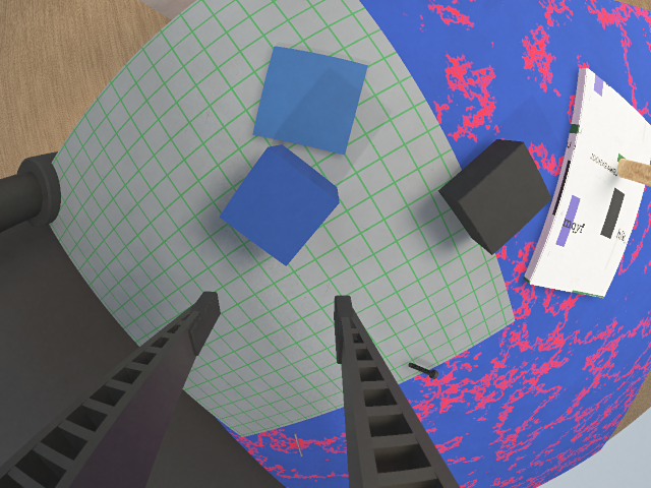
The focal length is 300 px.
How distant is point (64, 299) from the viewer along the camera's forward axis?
405 millimetres

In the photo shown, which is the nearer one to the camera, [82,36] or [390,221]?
[390,221]

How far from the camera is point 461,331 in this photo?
0.998ft

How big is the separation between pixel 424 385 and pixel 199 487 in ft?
2.213

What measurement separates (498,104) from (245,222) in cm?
24.3

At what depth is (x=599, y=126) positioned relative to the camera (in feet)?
0.662

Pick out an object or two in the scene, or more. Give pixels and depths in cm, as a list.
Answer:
- tile (309, 99): 21.9 cm
- bolt (424, 370): 31.6 cm
- cube (281, 203): 19.4 cm
- cylinder (635, 171): 18.7 cm
- box (496, 193): 20.3 cm
- book (592, 193): 22.9 cm

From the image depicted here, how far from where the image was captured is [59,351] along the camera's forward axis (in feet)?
1.167

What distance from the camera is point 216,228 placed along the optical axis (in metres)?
0.263

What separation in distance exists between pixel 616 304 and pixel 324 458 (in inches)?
21.47

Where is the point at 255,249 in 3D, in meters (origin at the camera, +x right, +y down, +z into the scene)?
(-0.065, 0.005, 0.270)

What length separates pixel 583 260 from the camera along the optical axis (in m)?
0.258

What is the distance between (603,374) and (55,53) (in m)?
2.241

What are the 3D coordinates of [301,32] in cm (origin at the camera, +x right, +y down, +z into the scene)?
(-2.0, -17.6, 20.1)

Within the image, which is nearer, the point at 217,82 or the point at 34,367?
the point at 217,82

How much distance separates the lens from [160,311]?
300 millimetres

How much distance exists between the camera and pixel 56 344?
354 mm

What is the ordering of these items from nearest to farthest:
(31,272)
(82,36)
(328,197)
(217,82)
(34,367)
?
(328,197)
(217,82)
(34,367)
(31,272)
(82,36)
